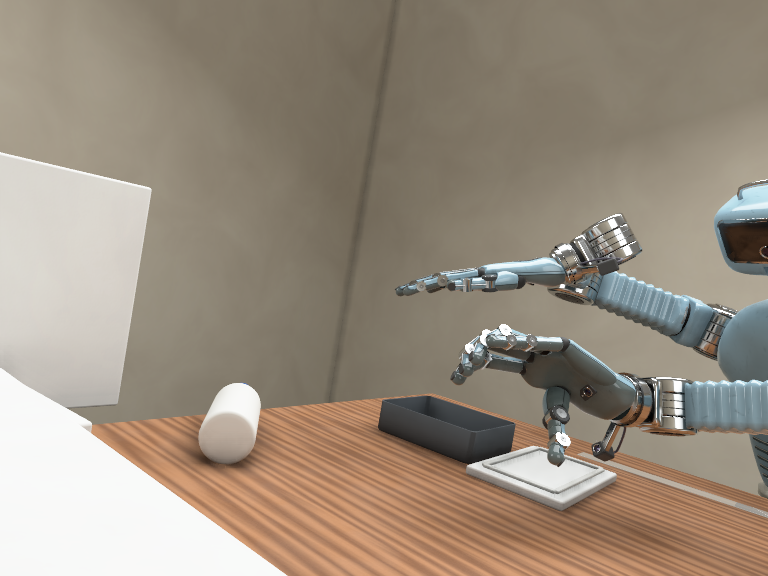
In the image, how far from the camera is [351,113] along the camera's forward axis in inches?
126.69

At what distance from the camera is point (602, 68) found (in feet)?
8.445

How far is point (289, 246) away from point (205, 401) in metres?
0.861

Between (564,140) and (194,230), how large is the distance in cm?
169.4

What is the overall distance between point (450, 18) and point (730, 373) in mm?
2578

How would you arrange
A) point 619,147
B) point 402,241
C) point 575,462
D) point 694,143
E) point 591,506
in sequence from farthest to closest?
point 402,241 > point 619,147 > point 694,143 > point 575,462 > point 591,506

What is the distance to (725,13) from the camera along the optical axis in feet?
7.508

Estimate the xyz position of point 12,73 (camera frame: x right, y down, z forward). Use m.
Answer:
(-1.243, -0.718, 1.974)

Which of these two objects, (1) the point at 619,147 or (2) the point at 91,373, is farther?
(1) the point at 619,147

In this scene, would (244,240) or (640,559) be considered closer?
(640,559)

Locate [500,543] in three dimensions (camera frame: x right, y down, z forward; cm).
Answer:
(12.0, 26.3, 60.7)

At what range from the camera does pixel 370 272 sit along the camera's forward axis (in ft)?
10.827

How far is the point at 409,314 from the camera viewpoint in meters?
3.107

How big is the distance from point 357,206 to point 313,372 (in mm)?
969

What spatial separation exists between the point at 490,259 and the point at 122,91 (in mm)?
1733

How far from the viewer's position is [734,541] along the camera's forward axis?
729 mm

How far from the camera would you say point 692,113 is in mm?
2331

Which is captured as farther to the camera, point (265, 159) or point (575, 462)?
point (265, 159)

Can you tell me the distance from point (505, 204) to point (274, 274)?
1.187 meters

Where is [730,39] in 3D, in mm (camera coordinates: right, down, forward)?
(1333, -956, 2270)

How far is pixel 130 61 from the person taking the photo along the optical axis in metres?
2.267

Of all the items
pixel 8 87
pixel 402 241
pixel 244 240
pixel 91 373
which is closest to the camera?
pixel 91 373

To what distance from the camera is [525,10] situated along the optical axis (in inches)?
111.61
